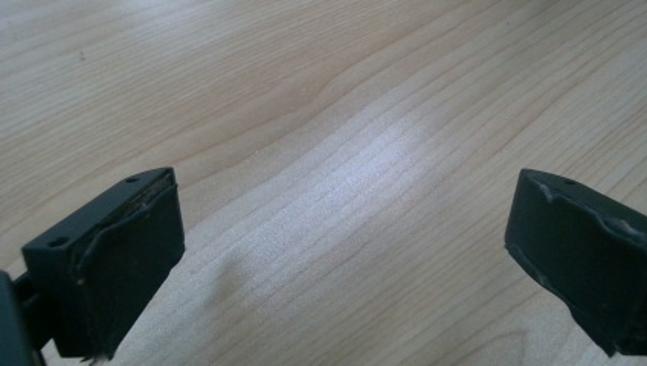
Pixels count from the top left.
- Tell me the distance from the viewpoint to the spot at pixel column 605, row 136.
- From where the picture was taken, the spot at pixel column 605, row 136 is about 0.149m away.
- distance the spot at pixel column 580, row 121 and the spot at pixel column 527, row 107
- Straight-line distance, the spot at pixel column 580, row 121 to the spot at pixel column 527, row 107: 0.024m.
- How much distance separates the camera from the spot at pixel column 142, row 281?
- The range from the camera to the spot at pixel column 142, row 281 is 0.075m.
